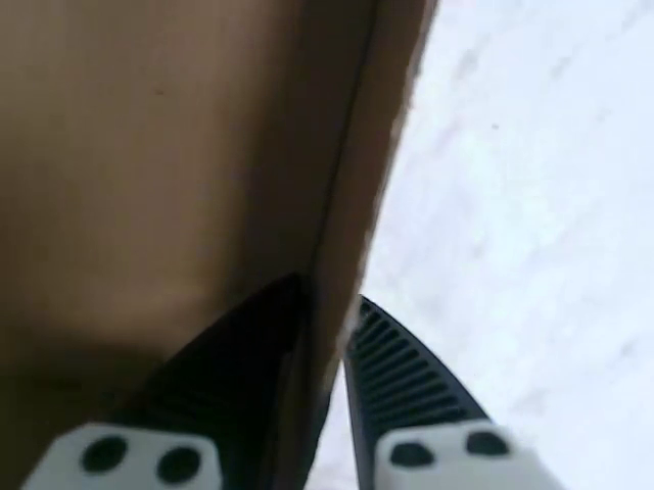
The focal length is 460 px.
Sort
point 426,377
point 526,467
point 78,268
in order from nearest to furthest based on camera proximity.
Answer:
point 526,467 < point 426,377 < point 78,268

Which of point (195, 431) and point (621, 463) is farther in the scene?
point (621, 463)

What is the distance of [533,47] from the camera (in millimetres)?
112

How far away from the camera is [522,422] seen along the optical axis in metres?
0.14

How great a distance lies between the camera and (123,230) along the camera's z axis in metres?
0.12

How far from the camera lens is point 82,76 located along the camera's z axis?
4.35 inches

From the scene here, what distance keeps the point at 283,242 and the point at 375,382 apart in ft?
0.15

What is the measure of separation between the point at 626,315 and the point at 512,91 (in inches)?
2.73

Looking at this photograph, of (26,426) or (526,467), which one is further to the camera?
(26,426)

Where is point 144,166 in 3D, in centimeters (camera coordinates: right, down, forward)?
(-4.8, -2.0, 11.6)

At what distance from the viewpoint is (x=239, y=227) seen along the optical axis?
0.399 ft

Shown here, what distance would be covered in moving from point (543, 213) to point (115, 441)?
108 mm

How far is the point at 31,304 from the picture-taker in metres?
0.12

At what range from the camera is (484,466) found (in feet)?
0.24

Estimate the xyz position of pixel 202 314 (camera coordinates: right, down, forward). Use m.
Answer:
(-0.038, 0.019, 0.129)

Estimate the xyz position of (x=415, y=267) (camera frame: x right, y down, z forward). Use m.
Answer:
(0.021, 0.006, 0.124)

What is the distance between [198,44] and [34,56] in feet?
0.13

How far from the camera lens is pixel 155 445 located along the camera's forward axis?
2.91 inches

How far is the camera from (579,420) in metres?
0.14

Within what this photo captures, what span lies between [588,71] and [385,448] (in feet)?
0.33

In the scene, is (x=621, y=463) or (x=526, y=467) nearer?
(x=526, y=467)

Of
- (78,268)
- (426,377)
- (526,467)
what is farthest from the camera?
(78,268)
